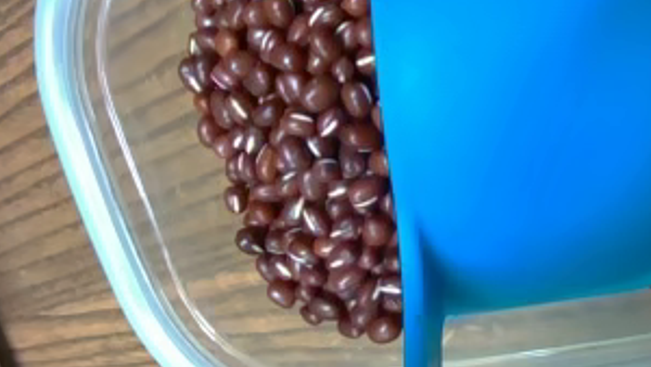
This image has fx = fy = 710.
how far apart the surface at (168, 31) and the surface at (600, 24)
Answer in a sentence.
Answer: The surface at (600, 24) lies at a distance from the surface at (168, 31) of about 6.5 inches.
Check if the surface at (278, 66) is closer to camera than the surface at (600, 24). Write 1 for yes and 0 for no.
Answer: 0
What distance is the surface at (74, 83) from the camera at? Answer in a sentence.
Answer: The photo places the surface at (74, 83) at a depth of 6.0 inches.
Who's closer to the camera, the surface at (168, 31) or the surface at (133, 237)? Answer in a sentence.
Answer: Comparing how far the surface at (168, 31) and the surface at (133, 237) are from the camera, the nearer is the surface at (133, 237).
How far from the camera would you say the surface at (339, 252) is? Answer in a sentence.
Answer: The camera's distance to the surface at (339, 252) comes out to 6.1 inches.
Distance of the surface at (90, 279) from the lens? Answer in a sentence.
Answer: The surface at (90, 279) lies at roughly 10.6 inches from the camera.
